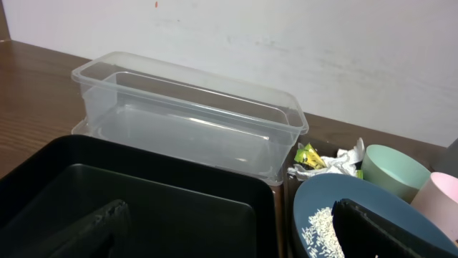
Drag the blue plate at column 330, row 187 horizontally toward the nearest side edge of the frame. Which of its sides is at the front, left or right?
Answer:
right
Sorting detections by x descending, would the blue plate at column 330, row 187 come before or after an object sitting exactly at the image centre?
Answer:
before
